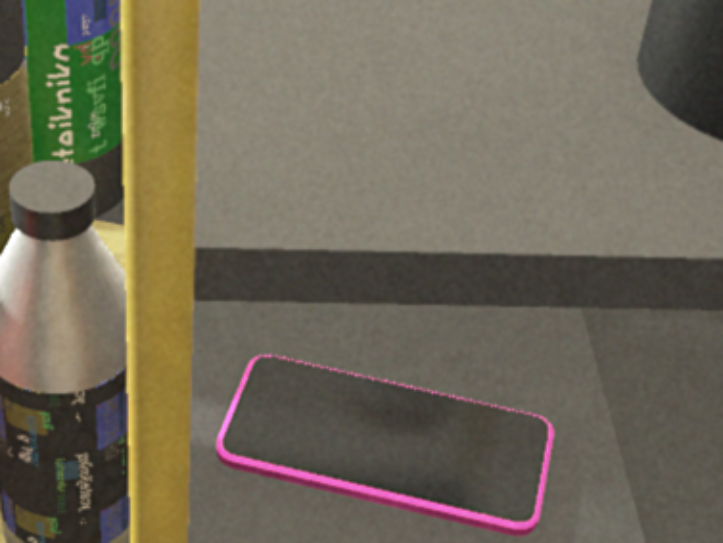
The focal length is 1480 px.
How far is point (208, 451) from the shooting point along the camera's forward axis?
2.158 ft

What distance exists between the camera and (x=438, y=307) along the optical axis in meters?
0.746

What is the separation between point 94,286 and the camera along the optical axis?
53.3cm

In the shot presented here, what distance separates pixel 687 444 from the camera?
0.709 metres

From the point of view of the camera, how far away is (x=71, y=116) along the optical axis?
74.5 cm

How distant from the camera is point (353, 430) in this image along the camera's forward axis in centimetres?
66.5
